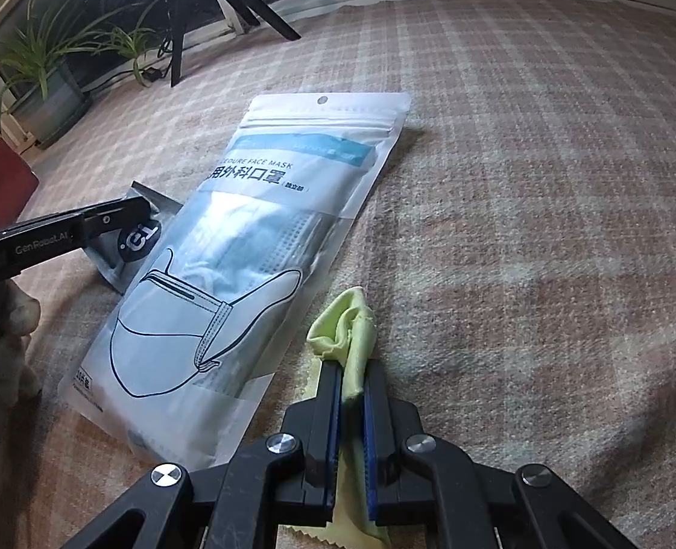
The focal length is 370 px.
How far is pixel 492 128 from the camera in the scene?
0.686 ft

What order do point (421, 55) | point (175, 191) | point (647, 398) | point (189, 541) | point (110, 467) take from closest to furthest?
point (189, 541) < point (647, 398) < point (110, 467) < point (175, 191) < point (421, 55)

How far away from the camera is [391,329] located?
0.15 meters

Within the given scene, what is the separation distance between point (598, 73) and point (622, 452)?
0.29 m

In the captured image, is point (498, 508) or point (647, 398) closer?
point (498, 508)

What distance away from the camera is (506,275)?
154mm

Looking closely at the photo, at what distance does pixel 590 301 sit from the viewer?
0.14 meters

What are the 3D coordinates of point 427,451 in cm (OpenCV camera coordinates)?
(1.9, 3.7, 7.0)

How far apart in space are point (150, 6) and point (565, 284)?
24.89 inches

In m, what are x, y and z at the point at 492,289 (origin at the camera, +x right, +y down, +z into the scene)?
(0.067, 0.007, 0.152)

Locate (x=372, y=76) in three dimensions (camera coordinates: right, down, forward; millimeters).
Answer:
(28, -165, 279)

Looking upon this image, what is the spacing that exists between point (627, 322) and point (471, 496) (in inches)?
4.83

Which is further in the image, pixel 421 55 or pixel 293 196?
pixel 421 55

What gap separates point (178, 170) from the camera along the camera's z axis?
0.28 metres

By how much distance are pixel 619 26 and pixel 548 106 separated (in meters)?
0.26

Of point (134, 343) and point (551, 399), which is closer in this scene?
point (551, 399)

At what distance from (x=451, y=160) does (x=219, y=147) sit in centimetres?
18.2

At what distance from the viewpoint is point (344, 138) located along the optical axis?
21.1cm

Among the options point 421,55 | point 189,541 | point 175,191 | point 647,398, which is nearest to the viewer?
point 189,541

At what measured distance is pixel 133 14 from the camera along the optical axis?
1.387 feet

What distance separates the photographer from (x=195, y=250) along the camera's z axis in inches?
7.15

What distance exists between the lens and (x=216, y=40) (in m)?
0.49

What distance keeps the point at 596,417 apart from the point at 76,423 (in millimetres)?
265
